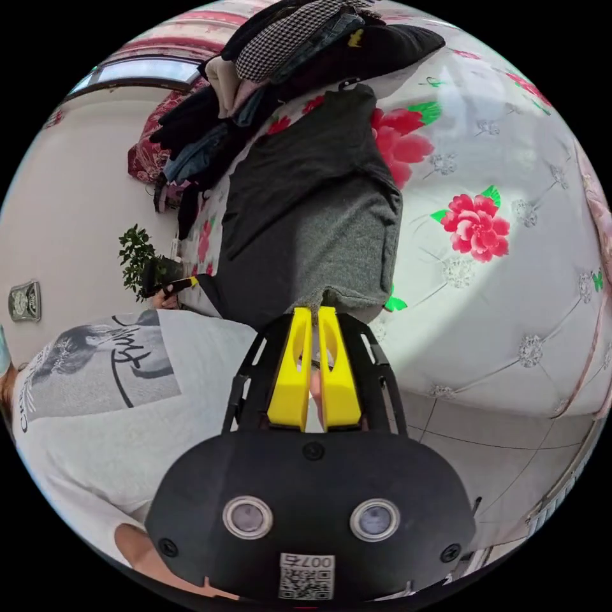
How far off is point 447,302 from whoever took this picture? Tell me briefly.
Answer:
The distance between the lens and point 447,302 is 161 millimetres.
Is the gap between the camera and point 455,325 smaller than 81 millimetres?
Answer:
no
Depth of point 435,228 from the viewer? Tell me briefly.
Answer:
From the lens, point 435,228 is about 164 millimetres away.
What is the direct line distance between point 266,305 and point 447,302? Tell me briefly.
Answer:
The straight-line distance between point 266,305 and point 447,302 is 324 millimetres.
